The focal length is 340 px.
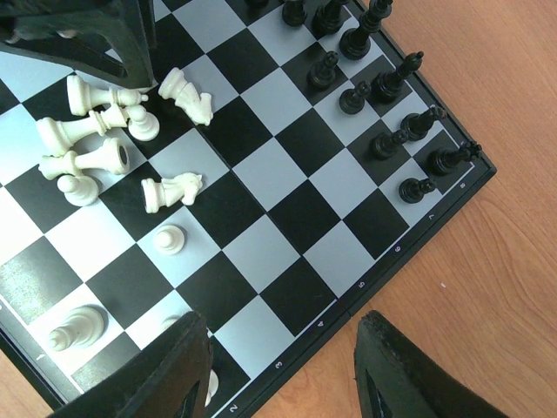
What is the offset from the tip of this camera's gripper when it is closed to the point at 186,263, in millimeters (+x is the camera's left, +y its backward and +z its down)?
(50, -87, -4)

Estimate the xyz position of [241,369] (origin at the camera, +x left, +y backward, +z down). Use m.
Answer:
(0.020, -0.181, 0.086)

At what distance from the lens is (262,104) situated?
202 millimetres

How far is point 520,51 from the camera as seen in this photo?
0.265m

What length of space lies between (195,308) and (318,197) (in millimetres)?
93

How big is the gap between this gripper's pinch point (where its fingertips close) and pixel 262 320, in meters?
0.095

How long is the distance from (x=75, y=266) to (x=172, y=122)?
0.300 feet

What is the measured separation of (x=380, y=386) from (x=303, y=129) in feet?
0.514

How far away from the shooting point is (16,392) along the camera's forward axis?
0.571 feet

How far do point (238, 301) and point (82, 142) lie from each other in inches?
4.68

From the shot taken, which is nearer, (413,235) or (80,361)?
(80,361)

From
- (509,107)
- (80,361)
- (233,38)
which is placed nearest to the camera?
(80,361)

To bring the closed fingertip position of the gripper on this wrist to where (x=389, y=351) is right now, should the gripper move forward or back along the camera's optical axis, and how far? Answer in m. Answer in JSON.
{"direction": "back", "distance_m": 0.028}

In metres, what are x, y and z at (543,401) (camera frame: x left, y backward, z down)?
(-0.180, -0.230, 0.131)

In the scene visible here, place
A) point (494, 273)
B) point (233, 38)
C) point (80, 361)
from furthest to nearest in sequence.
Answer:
point (494, 273)
point (233, 38)
point (80, 361)

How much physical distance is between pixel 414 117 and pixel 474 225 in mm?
92

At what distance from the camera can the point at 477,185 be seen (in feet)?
0.732

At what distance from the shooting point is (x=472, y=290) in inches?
9.08

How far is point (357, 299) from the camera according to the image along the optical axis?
0.198m

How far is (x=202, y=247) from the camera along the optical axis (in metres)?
0.185

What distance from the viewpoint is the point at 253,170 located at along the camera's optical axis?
196 mm

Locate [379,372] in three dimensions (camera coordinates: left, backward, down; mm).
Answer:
(-22, -73, 36)

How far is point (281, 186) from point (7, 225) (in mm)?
142

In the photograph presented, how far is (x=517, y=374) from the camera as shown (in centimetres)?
22.9

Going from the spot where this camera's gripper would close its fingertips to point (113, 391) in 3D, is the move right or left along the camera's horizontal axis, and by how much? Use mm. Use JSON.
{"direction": "left", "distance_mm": 27}

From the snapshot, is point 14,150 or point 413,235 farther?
point 413,235
